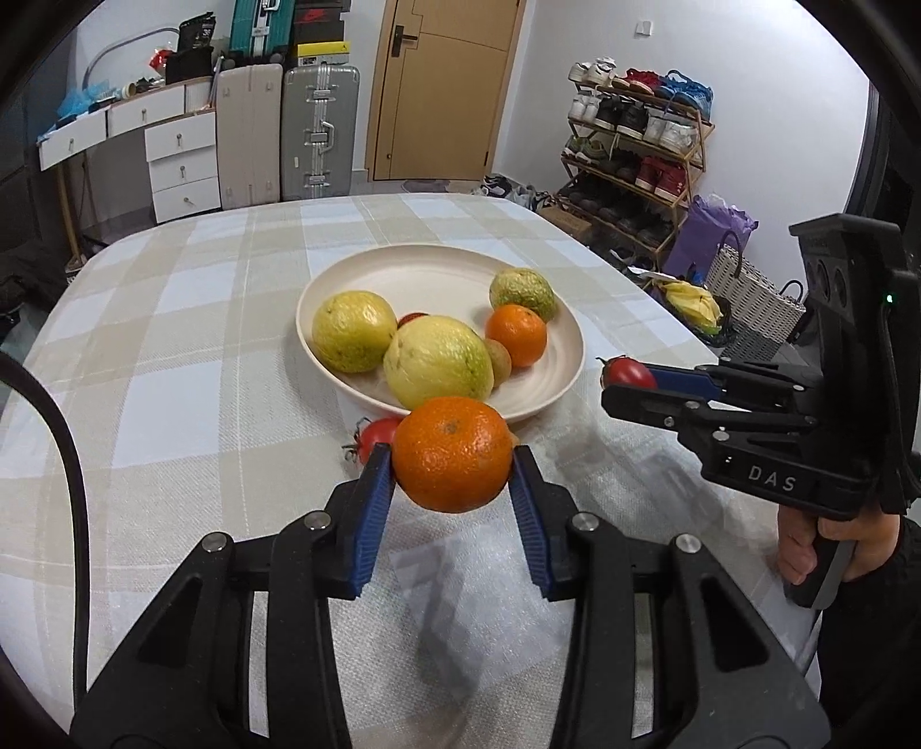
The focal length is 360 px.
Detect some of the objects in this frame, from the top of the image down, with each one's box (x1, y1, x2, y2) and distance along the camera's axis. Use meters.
- silver suitcase: [281, 63, 359, 201], 1.159 m
- shoe: [617, 103, 649, 140], 1.088 m
- shoe: [660, 121, 698, 156], 0.961 m
- shoe: [634, 157, 660, 192], 1.185 m
- shoe: [654, 160, 687, 202], 1.117 m
- white drawer cabinet: [153, 177, 220, 223], 1.177 m
- purple bag: [663, 195, 759, 278], 1.029 m
- beige round plate: [296, 244, 584, 422], 0.301 m
- yellow green fruit: [489, 268, 557, 323], 0.242 m
- yellow green fruit: [311, 290, 397, 373], 0.178 m
- yellow green fruit: [383, 315, 493, 410], 0.160 m

